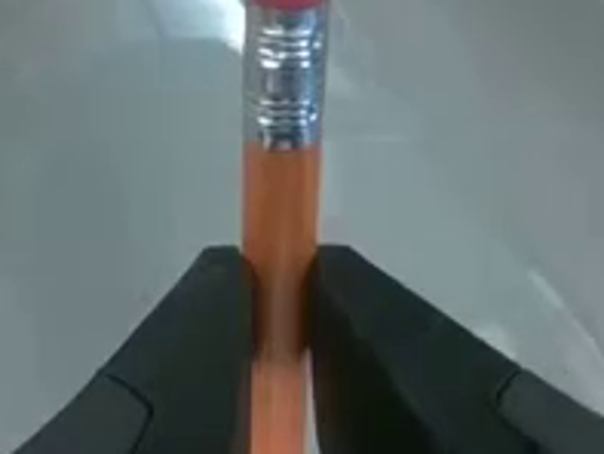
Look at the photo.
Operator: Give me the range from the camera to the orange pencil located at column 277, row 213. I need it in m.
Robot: 0.100 metres
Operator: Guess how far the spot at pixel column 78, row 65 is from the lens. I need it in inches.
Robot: 7.0 inches
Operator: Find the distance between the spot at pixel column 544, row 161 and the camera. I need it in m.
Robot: 0.177 metres
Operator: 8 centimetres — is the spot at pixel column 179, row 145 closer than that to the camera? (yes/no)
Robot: no
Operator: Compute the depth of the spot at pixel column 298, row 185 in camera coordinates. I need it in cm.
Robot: 9.9 centimetres
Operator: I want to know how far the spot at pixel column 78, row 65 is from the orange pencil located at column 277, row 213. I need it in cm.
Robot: 9.2 centimetres
